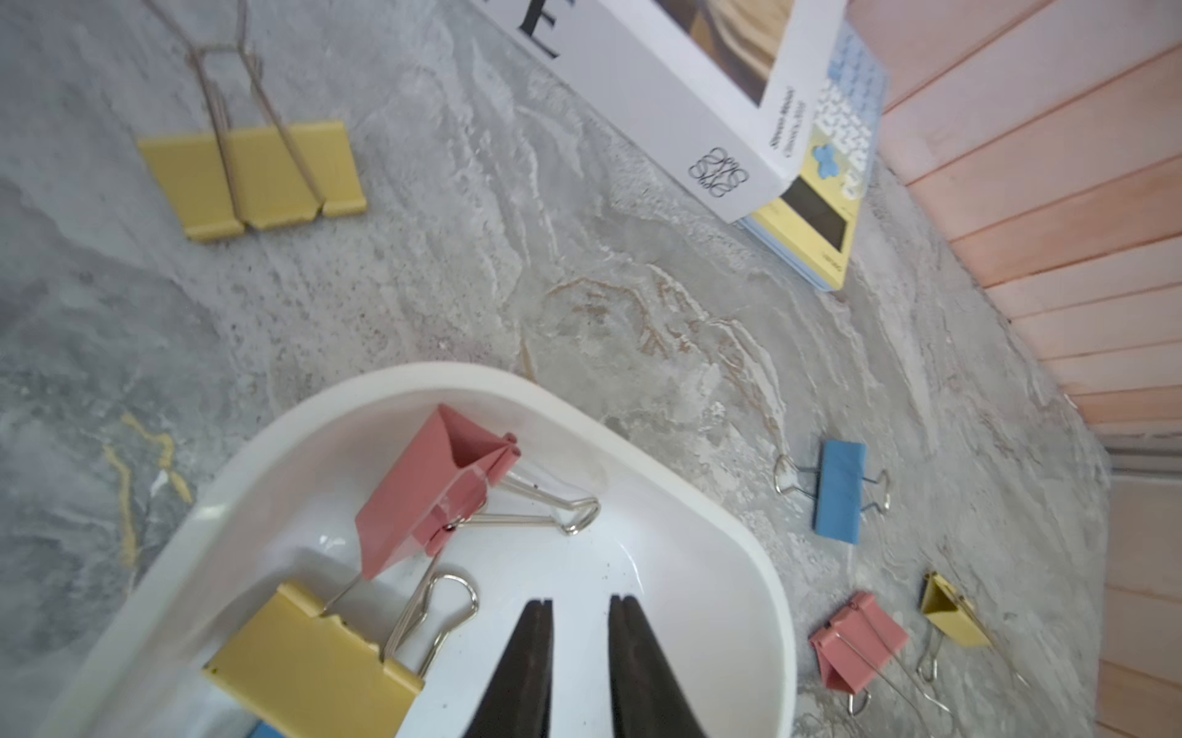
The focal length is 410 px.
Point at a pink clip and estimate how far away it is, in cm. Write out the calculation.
Position in the image: (868, 628)
Edge pixels: (822, 677), (886, 614)
Span in the image = √((886 − 822)² + (677 − 614)²) = 90 px
Actual span ≈ 5.0 cm
Distance from the camera = focal length × actual span / span in the image = 410 × 5.0 / 90 = 22.8 cm
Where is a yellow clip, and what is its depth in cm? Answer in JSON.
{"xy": [945, 606], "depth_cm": 25.8}
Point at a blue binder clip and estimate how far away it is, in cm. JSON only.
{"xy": [839, 472], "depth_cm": 22.0}
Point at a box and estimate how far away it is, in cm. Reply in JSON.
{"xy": [703, 83], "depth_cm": 16.1}
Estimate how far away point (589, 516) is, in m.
0.164
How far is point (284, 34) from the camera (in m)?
0.136
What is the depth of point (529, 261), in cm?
16.6
